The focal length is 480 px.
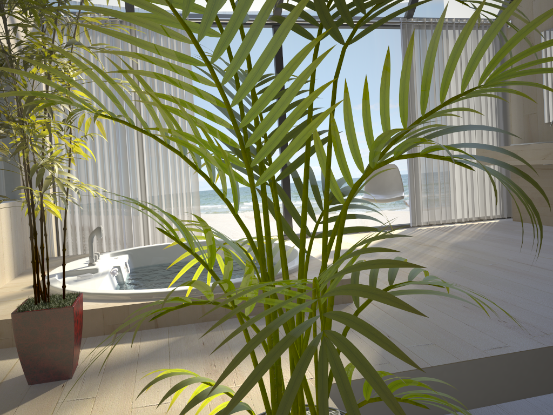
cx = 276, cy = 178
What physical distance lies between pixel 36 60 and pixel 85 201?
268 cm

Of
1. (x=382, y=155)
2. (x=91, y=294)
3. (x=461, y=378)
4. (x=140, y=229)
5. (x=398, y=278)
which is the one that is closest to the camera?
(x=382, y=155)

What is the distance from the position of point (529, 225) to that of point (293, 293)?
465 cm

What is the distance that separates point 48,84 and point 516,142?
515cm

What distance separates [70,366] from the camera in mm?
1697

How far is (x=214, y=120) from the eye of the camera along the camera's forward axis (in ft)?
2.24

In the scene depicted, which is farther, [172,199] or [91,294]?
[172,199]

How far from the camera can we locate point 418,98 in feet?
15.8

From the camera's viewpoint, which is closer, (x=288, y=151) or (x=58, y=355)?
(x=288, y=151)

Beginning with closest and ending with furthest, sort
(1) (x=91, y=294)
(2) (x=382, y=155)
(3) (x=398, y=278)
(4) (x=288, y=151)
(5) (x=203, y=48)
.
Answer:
(4) (x=288, y=151) < (2) (x=382, y=155) < (1) (x=91, y=294) < (3) (x=398, y=278) < (5) (x=203, y=48)

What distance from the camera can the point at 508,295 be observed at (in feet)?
7.85

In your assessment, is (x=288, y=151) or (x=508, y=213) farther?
(x=508, y=213)

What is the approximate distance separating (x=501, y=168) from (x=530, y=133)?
45 centimetres

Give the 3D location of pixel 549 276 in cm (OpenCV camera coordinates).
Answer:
(154, 55, 270)

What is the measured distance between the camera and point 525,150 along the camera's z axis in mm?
4205

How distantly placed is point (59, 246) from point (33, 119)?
9.29 ft

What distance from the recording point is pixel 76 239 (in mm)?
4049

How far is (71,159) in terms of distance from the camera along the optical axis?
203cm

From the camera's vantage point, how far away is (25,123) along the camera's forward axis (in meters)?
1.65

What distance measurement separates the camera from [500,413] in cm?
163

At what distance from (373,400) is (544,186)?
4.50 meters

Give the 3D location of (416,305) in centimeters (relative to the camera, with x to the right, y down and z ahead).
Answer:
(68, 62, 232)

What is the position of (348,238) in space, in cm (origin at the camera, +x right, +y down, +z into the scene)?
(68, 56, 449)
